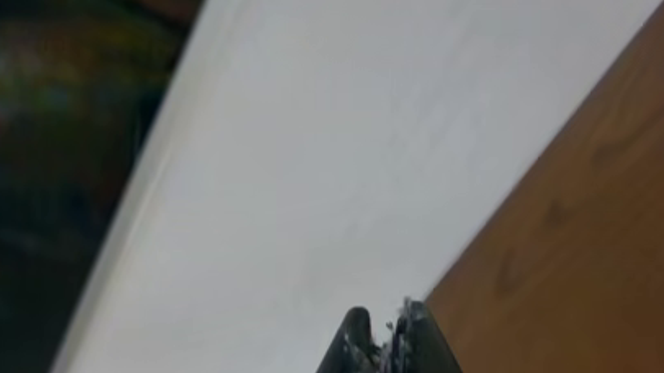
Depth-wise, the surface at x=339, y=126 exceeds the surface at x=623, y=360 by six inches.
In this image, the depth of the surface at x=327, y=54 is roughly nineteen inches.
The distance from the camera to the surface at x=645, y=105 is eighteen inches.
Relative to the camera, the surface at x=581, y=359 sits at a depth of sixteen inches.
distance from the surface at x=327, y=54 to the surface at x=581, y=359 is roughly thirteen inches
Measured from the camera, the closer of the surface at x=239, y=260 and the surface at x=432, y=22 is the surface at x=432, y=22.
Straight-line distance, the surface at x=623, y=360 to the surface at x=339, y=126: thirteen inches.
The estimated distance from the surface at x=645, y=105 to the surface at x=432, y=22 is eight inches.
